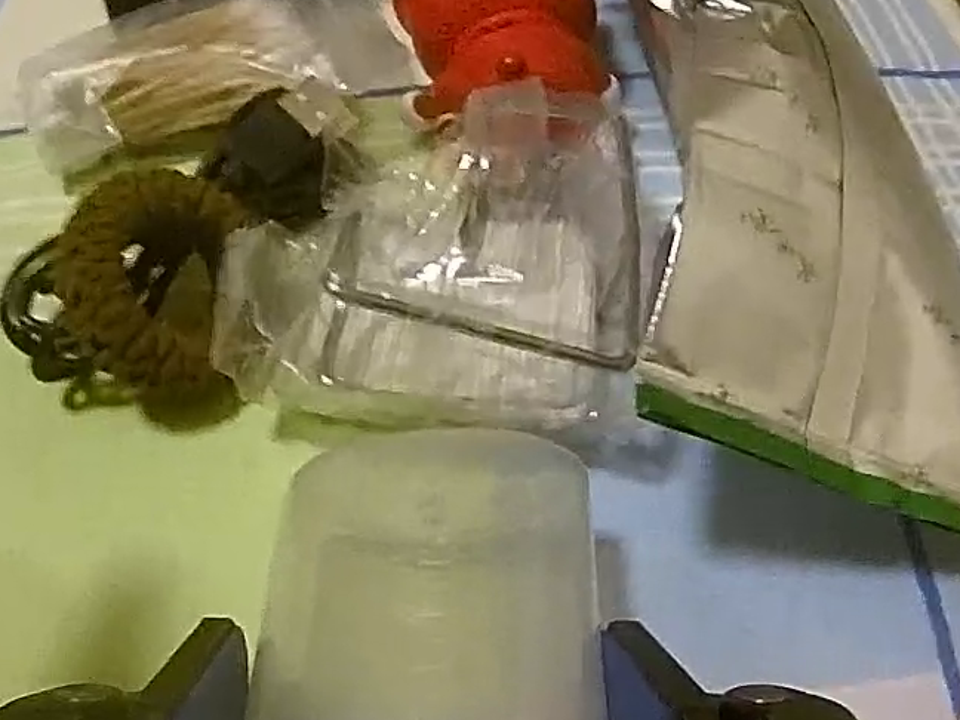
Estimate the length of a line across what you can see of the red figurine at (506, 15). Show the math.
True size: about 4.6 cm
Opposite edges: (408, 34), (593, 0)
Size in the image = sqrt((593 - 408)^2 + (34 - 0)^2) = 188 px
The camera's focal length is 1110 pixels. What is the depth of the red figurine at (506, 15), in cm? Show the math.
Distance = focal length * true size / size in the image = 1110 * 4.6 / 188 = 27.2 cm
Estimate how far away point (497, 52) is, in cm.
23.8
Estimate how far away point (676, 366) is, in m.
0.163
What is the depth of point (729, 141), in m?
0.177
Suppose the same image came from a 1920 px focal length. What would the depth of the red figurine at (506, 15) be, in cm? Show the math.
Distance = focal length * true size / size in the image = 1920 * 4.6 / 188 = 47.0 cm
